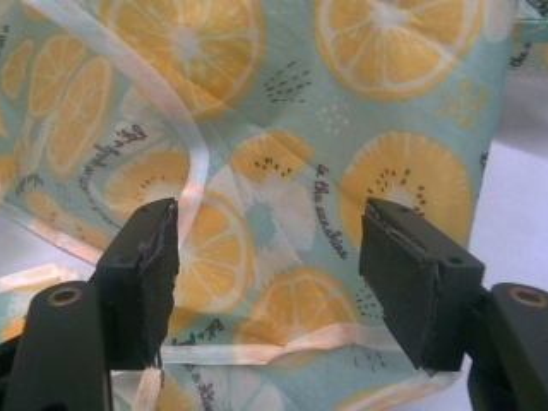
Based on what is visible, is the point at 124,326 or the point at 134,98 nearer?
the point at 124,326

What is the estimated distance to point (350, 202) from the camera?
0.134 meters

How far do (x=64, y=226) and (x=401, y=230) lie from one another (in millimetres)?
132

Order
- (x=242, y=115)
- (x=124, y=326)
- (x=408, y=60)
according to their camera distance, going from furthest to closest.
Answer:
1. (x=242, y=115)
2. (x=408, y=60)
3. (x=124, y=326)

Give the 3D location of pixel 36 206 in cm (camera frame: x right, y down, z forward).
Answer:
(-10.0, 0.0, 14.8)

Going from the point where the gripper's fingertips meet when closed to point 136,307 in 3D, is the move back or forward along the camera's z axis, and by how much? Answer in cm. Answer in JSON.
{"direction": "back", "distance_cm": 4.5}

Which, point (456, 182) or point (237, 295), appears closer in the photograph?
point (456, 182)

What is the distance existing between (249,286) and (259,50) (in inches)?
3.43

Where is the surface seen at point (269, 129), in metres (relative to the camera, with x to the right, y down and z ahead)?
(-0.002, -0.028, 0.138)

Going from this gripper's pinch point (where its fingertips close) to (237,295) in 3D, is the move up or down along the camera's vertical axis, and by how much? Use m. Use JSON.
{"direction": "down", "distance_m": 0.029}

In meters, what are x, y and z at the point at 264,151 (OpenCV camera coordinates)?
(-0.004, -0.020, 0.139)

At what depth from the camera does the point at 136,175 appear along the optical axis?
0.418 feet

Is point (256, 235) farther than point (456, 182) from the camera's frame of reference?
Yes

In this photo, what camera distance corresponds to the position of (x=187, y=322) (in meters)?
0.147

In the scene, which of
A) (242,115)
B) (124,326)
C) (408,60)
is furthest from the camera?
(242,115)

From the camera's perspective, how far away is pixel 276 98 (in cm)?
13.4

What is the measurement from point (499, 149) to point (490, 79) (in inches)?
3.91

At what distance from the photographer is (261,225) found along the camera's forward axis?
0.144m

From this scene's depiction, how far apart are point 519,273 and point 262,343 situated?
11.5cm

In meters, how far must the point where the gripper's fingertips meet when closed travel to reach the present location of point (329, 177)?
0.037

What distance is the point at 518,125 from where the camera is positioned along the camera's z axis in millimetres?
199

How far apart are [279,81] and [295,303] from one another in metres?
0.083

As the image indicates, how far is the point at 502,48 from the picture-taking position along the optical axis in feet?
0.350

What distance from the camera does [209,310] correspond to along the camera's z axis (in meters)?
0.146

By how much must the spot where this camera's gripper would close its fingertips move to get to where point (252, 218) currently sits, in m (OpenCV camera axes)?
(-0.007, -0.001, 0.031)

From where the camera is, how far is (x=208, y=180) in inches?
5.54

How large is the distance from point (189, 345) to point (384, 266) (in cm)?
9.3
